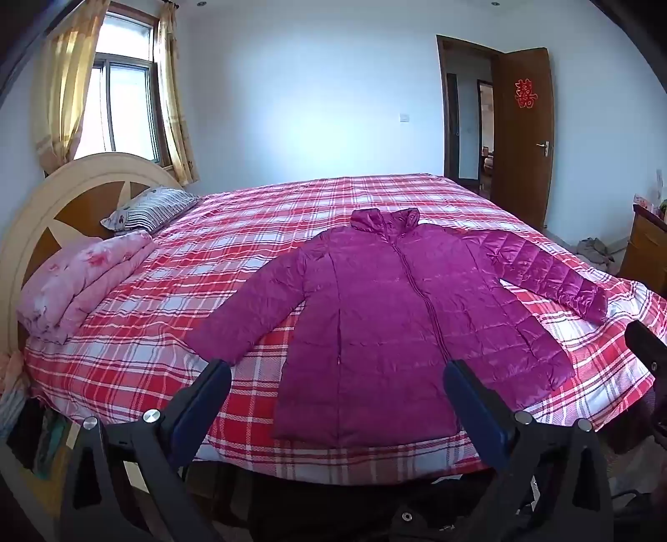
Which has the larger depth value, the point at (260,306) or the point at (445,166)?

Of the two, the point at (260,306) and the point at (445,166), the farther is the point at (445,166).

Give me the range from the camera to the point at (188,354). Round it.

The camera sees the point at (188,354) at a depth of 36 cm.

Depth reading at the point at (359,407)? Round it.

The point at (359,407) lies at roughly 29 cm from the camera.

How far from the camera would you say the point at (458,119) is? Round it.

Measured from the camera, the point at (458,119) is 326 cm away.

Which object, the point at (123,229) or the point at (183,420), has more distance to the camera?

Between the point at (123,229) and the point at (183,420), the object deeper in the scene is the point at (123,229).

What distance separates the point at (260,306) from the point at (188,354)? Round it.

The point at (188,354) lies at a distance from the point at (260,306) of about 16 cm.

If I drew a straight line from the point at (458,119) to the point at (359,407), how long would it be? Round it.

The distance from the point at (458,119) to the point at (359,407) is 465 cm.

